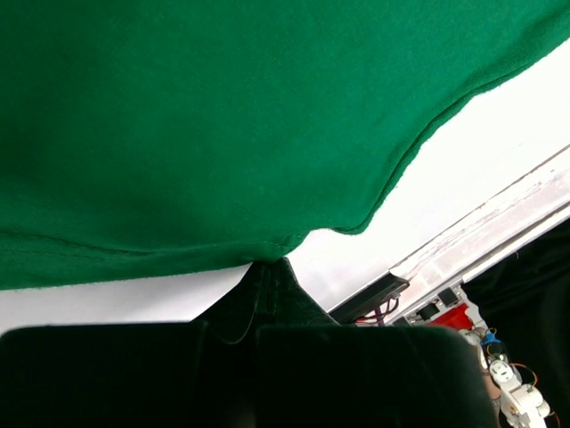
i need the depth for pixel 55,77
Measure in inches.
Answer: 2.1 in, roughly.
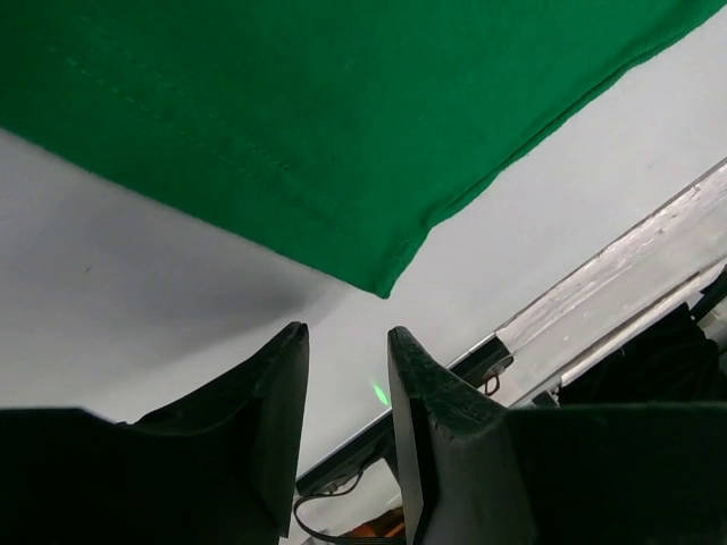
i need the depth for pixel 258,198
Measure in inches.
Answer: 4.0 in, roughly.
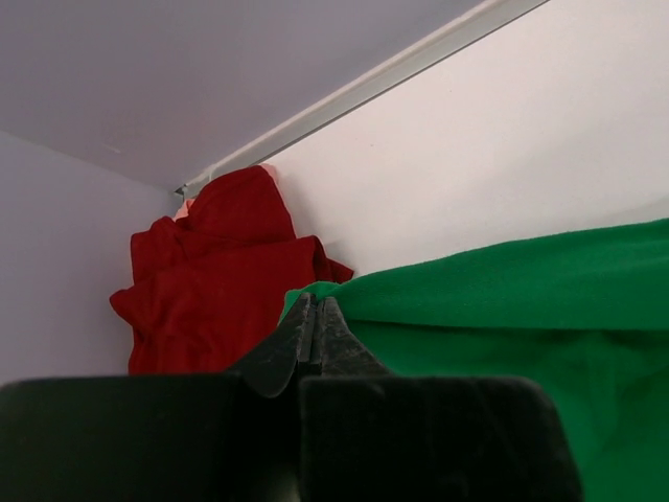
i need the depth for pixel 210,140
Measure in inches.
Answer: 20.1 in, roughly.
